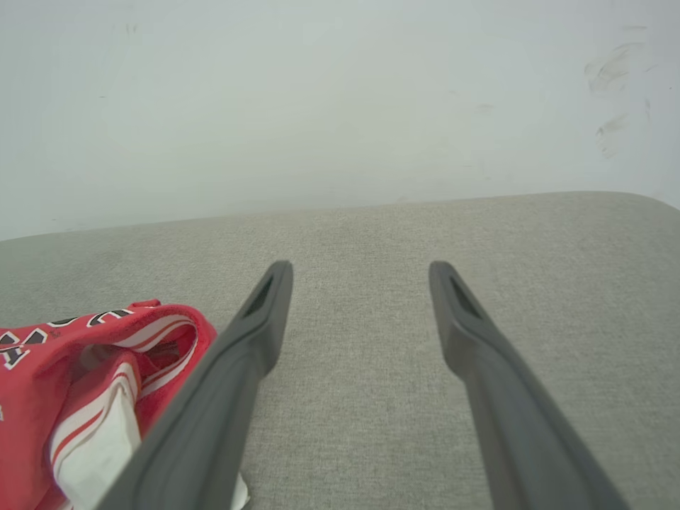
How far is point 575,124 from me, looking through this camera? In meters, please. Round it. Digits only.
0.54

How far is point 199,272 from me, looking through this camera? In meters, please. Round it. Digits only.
0.37

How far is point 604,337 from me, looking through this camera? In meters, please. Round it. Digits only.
0.24

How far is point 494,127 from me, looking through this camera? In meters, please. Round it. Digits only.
0.56

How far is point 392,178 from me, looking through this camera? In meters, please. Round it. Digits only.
0.63

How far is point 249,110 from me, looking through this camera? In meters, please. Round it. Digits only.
0.59

